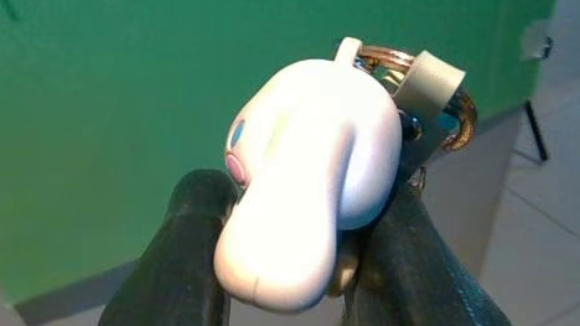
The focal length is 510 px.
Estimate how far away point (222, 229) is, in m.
0.078
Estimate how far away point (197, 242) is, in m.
0.074
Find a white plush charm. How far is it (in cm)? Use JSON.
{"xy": [310, 182], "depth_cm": 6.8}
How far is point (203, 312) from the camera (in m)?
0.066
